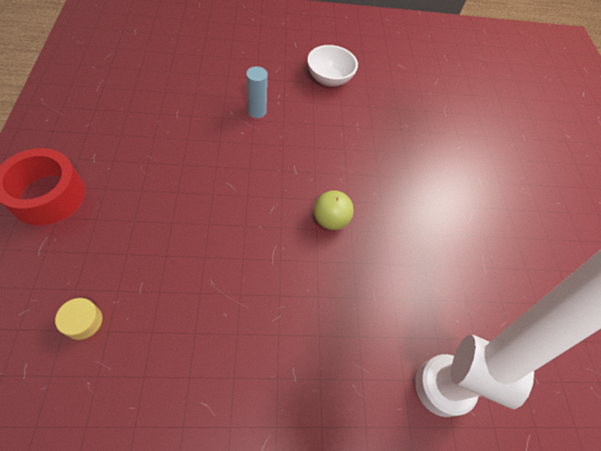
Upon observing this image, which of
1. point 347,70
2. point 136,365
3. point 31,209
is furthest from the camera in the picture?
point 347,70

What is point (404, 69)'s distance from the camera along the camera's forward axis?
0.82m

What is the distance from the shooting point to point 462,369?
0.40 m

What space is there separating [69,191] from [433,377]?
55.0 cm

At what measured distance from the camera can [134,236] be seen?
1.888 feet

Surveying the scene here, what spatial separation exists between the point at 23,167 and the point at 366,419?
59.2cm

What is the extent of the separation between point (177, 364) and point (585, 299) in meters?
0.44

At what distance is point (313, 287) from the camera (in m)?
0.56

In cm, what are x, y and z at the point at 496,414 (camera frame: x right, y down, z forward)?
(25.0, 24.2, 50.3)

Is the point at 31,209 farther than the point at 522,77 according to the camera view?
No

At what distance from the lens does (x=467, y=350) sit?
40.5 centimetres

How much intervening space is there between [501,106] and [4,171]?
0.87 meters

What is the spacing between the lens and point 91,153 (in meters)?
0.64

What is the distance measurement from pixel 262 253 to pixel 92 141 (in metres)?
0.35

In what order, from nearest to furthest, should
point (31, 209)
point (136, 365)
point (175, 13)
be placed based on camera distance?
point (136, 365) < point (31, 209) < point (175, 13)

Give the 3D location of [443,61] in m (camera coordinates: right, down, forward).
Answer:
(0.308, -0.353, 0.847)

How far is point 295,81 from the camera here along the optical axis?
30.35 inches

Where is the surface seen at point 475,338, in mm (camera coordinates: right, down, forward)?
(178, 115, 399)

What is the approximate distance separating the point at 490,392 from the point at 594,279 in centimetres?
16.6

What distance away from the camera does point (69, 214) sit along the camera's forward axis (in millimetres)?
579

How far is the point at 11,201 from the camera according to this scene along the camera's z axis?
531 mm

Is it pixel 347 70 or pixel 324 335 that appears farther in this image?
pixel 347 70
